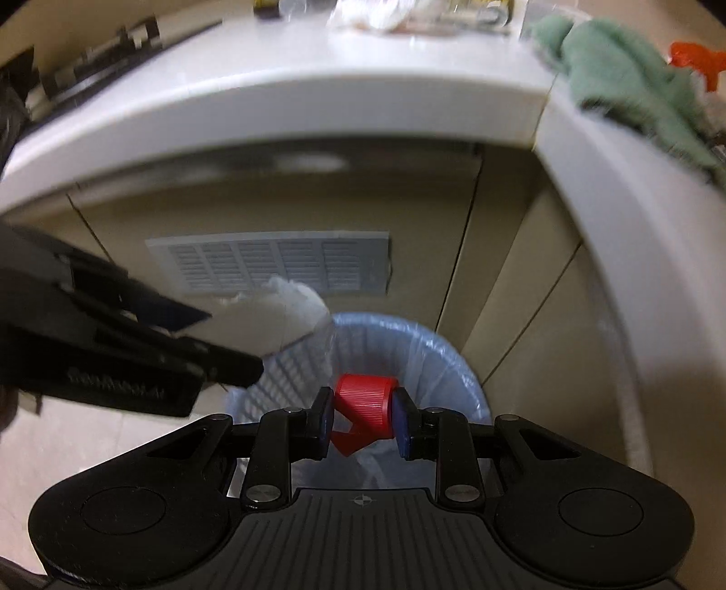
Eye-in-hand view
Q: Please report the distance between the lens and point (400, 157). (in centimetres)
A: Roughly 20.3 cm from the viewpoint.
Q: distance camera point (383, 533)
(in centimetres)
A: I'd estimate 4.6 cm.
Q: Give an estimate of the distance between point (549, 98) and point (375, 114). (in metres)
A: Somewhere around 0.094 m.
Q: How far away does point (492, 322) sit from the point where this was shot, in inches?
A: 12.1 in or so.
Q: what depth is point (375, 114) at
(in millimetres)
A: That's 157 mm.
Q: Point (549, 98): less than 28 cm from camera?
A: Yep.
